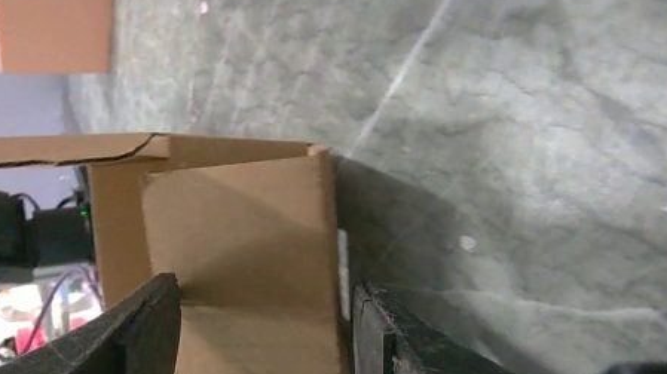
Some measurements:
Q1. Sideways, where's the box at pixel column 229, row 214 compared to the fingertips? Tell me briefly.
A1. Probably 1.2 centimeters to the left.

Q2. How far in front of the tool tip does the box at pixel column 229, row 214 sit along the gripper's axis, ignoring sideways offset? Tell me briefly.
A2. About 1.5 centimeters.

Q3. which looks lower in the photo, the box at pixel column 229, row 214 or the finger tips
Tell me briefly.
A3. In the photo, the finger tips appear lower than the box at pixel column 229, row 214.

